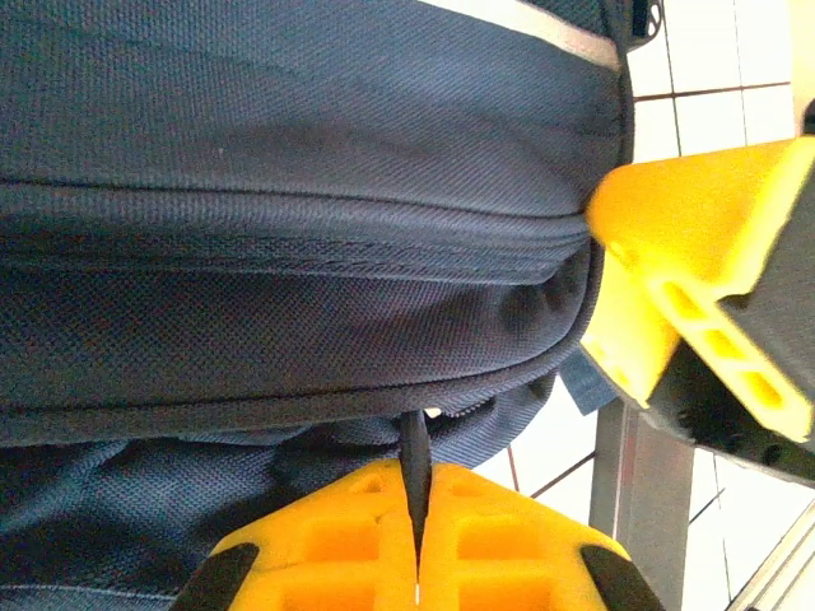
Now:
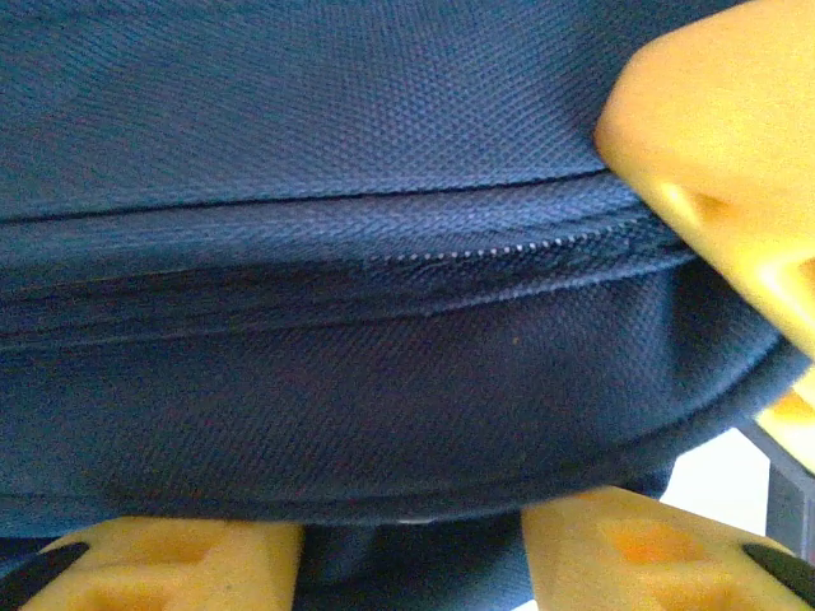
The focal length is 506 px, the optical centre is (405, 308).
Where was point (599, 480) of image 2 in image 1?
on the gripper
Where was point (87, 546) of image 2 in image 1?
on the gripper
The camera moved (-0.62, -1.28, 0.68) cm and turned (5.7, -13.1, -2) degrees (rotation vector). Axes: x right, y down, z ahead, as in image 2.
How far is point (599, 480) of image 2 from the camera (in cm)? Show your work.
Match in image 1: it moves with the camera, so can't triangulate
Estimated depth ≈ 6.0 cm
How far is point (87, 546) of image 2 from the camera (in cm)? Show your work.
Match in image 1: it moves with the camera, so can't triangulate
Estimated depth ≈ 6.3 cm
